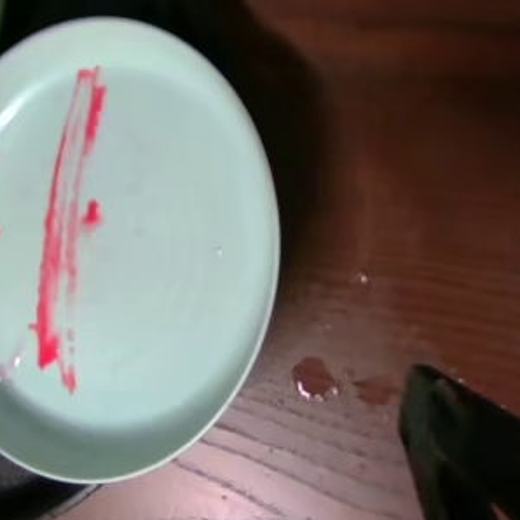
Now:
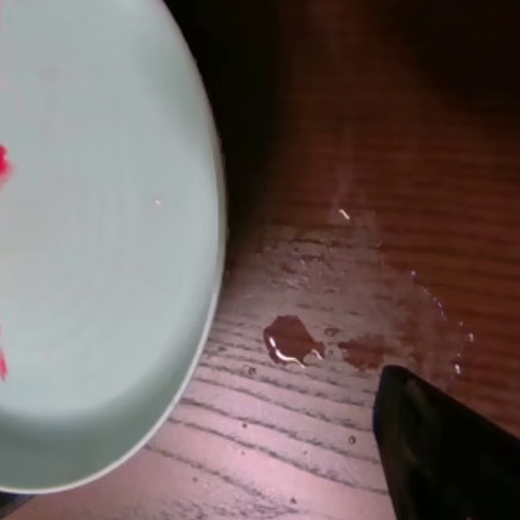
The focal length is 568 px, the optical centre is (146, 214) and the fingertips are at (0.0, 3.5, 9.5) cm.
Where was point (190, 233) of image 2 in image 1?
[244, 278]
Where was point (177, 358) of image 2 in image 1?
[223, 381]
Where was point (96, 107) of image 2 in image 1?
[177, 177]
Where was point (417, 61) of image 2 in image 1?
[423, 164]
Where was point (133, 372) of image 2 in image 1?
[185, 390]
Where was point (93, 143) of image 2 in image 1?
[171, 205]
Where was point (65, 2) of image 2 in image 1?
[158, 98]
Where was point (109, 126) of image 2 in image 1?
[185, 192]
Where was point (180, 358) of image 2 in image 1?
[226, 381]
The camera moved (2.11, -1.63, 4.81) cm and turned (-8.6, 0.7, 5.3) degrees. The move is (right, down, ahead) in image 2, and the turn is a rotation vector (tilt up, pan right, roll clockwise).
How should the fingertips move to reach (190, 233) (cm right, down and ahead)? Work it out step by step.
Same point in image 1: (244, 278)
Lens distortion: small
With the camera's turn undone = (244, 278) rotated by (8.6, -0.7, -5.3) degrees = (238, 184)
Disparity in y = 184 − 233 = -49 px
Pixels from centre = 184 − 214 = -30 px
Depth = (focal length × move down − pixels from centre × move ahead) / disparity = (568 × (-1.63) − (-30) × 4.81) / (-49) = (-925.84 − (-144.3)) / (-49) = -781.54 / (-49) = 15.9 cm
Right of the camera = (x − centre x) × depth / focal length = (190 − 146) × 15.9 / 568 = 1.2 cm
Down from the camera = (y − centre y) × depth / focal length = (233 − 214) × 15.9 / 568 = 0.5 cm
From the fingertips = (right, down, depth) − fingertips = (1.2, 0.5, 15.9) − (0.0, 3.5, 9.5) = (1.2, -3.0, 6.4) cm
Would closing now pinch that exact spot? no
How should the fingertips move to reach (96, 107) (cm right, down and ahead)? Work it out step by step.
Same point in image 1: (177, 177)
Lens distortion: small
With the camera's turn undone = (177, 177) rotated by (8.6, -0.7, -5.3) degrees = (163, 88)
Disparity in x = 163 − 96 = 67 px
Pixels from centre = 163 − 146 = 17 px
Depth = (focal length × move right − pixels from centre × move ahead) / disparity = (568 × 2.11 − 17 × 4.81) / 67 = (1198.48 − 81.77) / 67 = 1116.71 / 67 = 16.7 cm
Right of the camera = (x − centre x) × depth / focal length = (96 − 146) × 16.7 / 568 = -1.5 cm
Down from the camera = (y − centre y) × depth / focal length = (107 − 214) × 16.7 / 568 = -3.1 cm
From the fingertips = (right, down, depth) − fingertips = (-1.5, -3.1, 16.7) − (0.0, 3.5, 9.5) = (-1.5, -6.6, 7.2) cm
Would closing now pinch that exact spot? no
